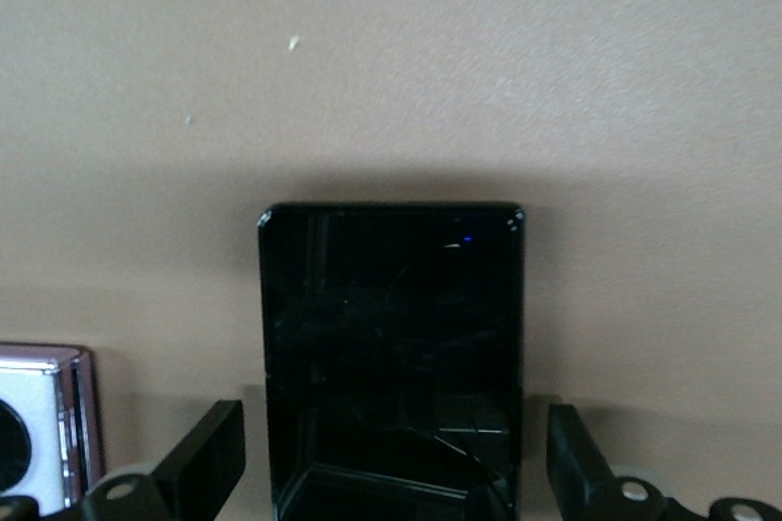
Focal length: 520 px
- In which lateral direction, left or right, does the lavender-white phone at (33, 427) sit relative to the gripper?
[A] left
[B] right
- A
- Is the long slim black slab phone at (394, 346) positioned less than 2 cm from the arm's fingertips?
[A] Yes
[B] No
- B
